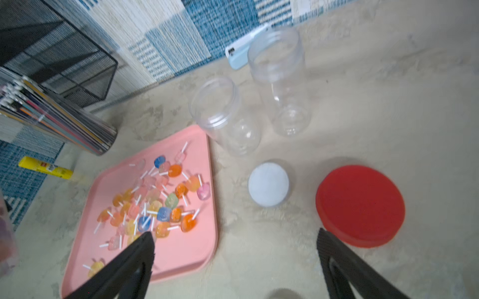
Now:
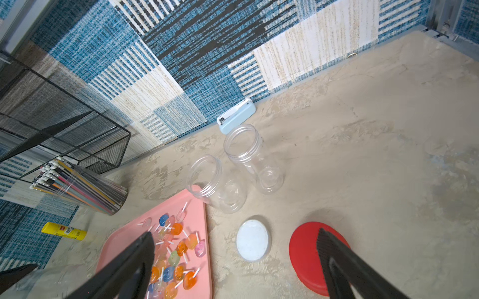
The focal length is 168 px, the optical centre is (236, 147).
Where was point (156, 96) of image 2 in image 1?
[148, 12]
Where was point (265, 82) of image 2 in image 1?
[290, 5]
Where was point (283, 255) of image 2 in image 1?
[306, 202]
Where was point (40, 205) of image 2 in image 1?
[17, 141]
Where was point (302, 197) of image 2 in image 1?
[334, 141]
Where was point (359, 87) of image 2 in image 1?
[422, 10]
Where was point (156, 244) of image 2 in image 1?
[152, 185]
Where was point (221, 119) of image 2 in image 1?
[231, 51]
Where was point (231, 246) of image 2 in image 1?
[240, 191]
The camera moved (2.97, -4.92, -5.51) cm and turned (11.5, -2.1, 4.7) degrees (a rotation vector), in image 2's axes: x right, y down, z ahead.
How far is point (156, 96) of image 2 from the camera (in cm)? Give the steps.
In image 1: (148, 12)
Lens distortion: small, but non-square pixels can throw off triangulation
Depth ~ 49.0 cm
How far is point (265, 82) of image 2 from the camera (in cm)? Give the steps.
In image 1: (290, 5)
Lens distortion: small, but non-square pixels can throw off triangulation
Depth ~ 46.2 cm
